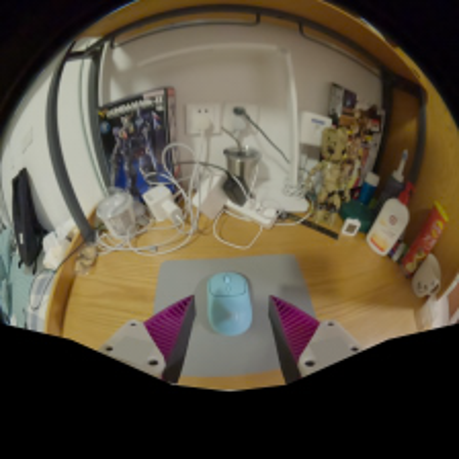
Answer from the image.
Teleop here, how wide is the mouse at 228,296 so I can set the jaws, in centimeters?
Approximately 6.3 centimeters
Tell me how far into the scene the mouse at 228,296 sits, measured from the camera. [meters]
Approximately 0.252 meters
